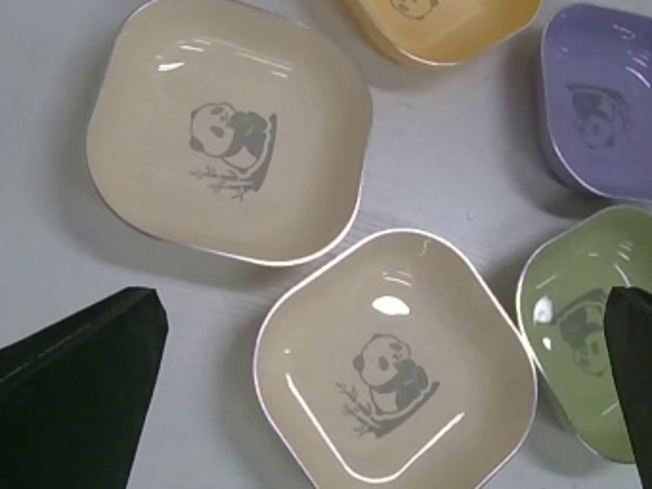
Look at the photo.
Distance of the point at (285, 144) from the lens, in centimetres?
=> 43.7 cm
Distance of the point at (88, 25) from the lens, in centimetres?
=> 42.3 cm
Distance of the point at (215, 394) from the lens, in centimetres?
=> 39.5 cm
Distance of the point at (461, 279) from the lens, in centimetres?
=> 42.6 cm
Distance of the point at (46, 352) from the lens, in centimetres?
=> 11.3 cm
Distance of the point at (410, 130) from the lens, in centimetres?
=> 46.7 cm
